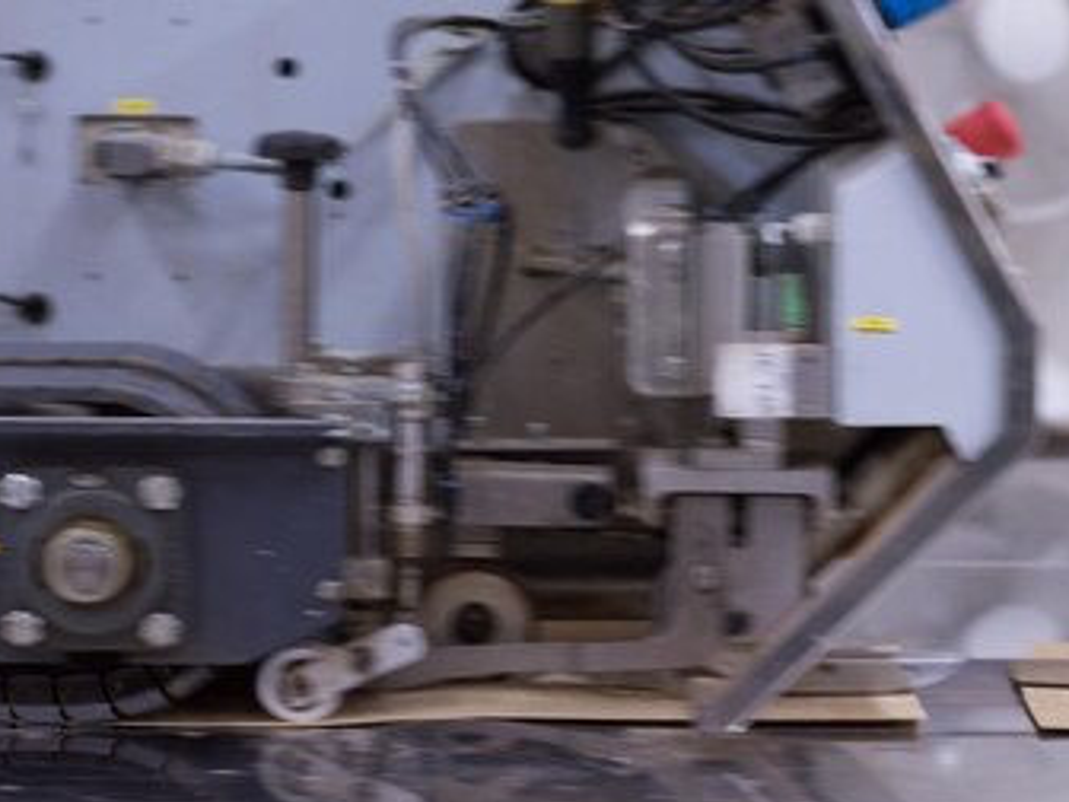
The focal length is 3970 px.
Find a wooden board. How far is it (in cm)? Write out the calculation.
Position in the image: (558, 711)
Edge pixels: (125, 724), (921, 704)
Apparent span = √((921 - 125)² + (724 - 704)²) = 796 px
True span ≈ 45.3 cm
Depth = focal length · true span / apparent span = 3970 · 45.3 / 796 = 225.9 cm
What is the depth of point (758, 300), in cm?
215.0
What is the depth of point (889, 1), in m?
2.126
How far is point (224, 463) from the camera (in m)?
2.132
